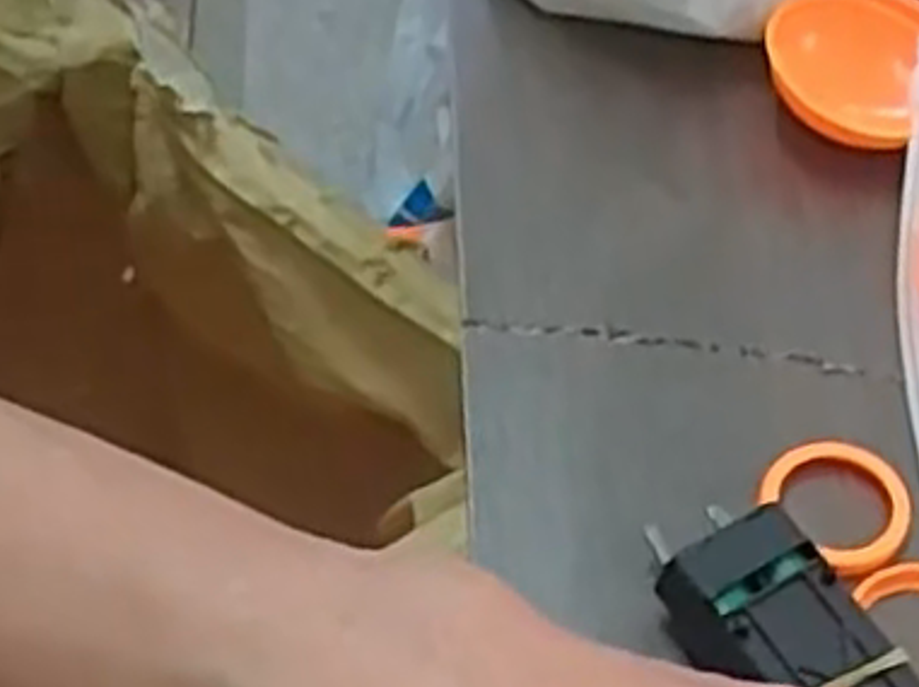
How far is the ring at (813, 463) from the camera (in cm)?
36.3
